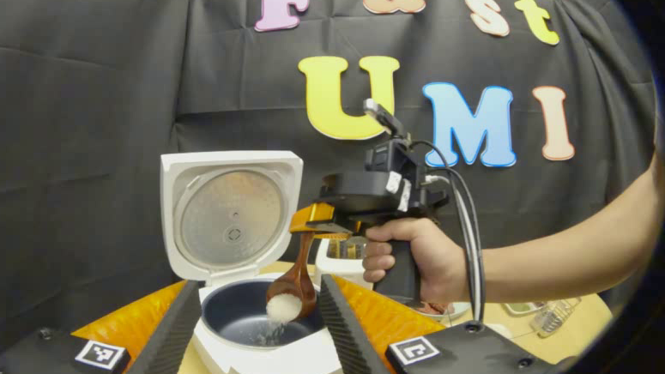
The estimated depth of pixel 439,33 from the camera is 84.2 cm.
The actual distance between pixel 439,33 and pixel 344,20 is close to 37.9 cm.
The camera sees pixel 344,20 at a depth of 87.5 cm.
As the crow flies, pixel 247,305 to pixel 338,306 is 49.1 cm.
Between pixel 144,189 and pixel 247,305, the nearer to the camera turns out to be pixel 247,305.
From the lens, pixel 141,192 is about 77.4 cm away.
